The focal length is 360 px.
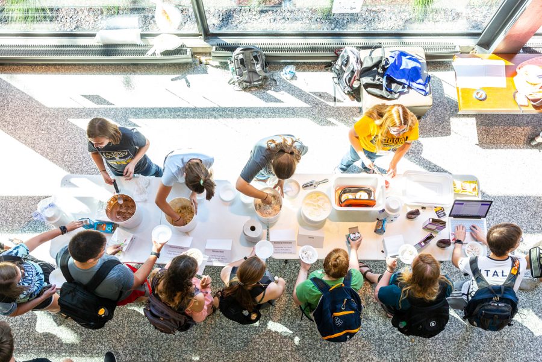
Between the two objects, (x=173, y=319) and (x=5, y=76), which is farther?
(x=5, y=76)

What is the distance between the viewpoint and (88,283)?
248 cm

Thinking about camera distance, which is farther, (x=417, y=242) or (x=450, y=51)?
(x=450, y=51)

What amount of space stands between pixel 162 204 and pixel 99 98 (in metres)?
2.56

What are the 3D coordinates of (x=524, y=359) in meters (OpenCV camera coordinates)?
(2.25, 1.59, 3.20)

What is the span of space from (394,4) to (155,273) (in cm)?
393

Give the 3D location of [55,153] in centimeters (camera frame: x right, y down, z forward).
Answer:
(-249, -32, 416)

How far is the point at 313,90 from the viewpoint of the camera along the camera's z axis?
4.51 m

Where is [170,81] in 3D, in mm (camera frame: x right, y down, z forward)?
(-1292, -1276, 4605)

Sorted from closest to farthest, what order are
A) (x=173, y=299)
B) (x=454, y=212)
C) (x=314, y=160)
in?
(x=173, y=299)
(x=454, y=212)
(x=314, y=160)

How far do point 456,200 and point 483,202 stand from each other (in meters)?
0.20

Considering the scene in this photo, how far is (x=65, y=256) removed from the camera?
8.21ft

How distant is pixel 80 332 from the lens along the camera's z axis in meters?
3.31

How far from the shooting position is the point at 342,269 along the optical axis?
96.6 inches

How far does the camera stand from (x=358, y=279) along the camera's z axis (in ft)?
9.04

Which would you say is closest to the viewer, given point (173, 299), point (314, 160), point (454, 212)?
point (173, 299)

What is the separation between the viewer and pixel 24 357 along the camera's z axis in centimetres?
324

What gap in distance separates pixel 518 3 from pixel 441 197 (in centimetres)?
274

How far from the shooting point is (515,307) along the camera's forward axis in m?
2.63

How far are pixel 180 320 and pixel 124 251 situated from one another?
0.68m

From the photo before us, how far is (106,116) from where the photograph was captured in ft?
14.3

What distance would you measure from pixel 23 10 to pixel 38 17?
162mm

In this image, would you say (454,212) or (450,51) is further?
(450,51)
